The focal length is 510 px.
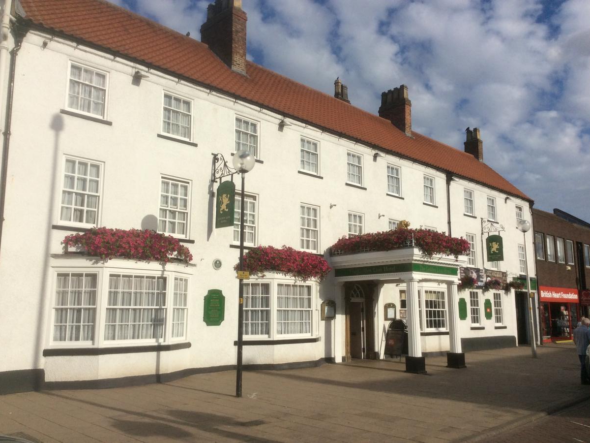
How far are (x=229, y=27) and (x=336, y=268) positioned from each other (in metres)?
9.74

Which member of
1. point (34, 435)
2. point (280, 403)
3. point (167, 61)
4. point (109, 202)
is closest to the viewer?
point (34, 435)

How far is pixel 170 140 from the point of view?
14.5 m

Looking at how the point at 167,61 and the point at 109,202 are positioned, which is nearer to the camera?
the point at 109,202

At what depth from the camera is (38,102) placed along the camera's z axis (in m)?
12.1

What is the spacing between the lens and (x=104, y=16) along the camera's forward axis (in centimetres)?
1558

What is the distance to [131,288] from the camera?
12.6m

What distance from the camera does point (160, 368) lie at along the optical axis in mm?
12736

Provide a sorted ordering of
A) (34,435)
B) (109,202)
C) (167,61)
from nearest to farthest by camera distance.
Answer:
1. (34,435)
2. (109,202)
3. (167,61)

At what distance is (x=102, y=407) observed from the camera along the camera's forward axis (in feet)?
31.3

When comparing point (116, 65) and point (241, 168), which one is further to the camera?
point (116, 65)

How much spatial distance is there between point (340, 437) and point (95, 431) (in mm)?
3782

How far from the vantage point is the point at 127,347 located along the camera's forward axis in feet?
40.1

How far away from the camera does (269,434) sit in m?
7.90

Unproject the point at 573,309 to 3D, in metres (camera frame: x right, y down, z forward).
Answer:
(17.93, 5.69, 32.62)

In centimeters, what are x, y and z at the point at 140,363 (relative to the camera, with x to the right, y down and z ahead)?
(-379, 350, 1243)

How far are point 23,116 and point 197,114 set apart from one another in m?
4.93

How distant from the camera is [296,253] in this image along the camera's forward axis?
651 inches

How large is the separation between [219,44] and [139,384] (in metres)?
12.7

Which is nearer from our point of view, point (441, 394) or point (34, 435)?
point (34, 435)

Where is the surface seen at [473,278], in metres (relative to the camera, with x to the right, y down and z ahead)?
(8.36, 2.68, 23.65)

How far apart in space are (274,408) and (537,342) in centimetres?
2322

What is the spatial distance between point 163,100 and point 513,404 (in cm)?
1187
